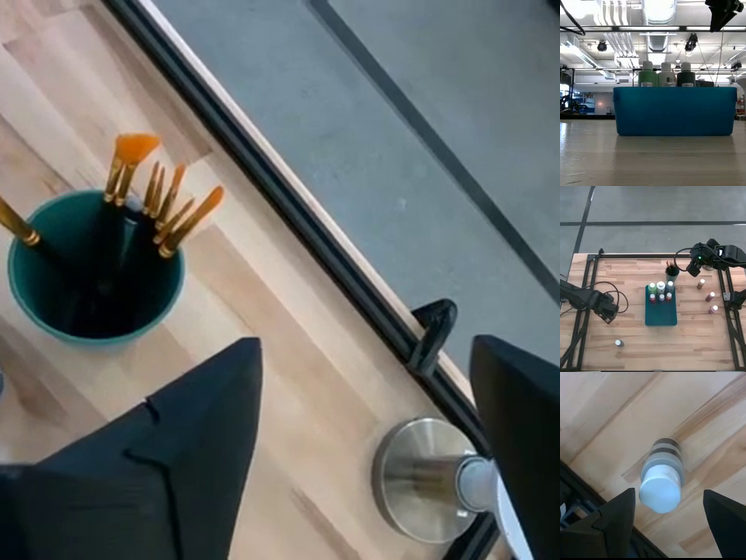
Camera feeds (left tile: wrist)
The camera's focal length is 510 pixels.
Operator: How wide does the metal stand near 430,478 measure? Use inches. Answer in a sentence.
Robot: Edge to edge, the metal stand near 430,478 spans 3.9 in.
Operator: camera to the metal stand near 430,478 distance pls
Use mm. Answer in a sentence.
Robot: The distance from the camera to the metal stand near 430,478 is 398 mm.
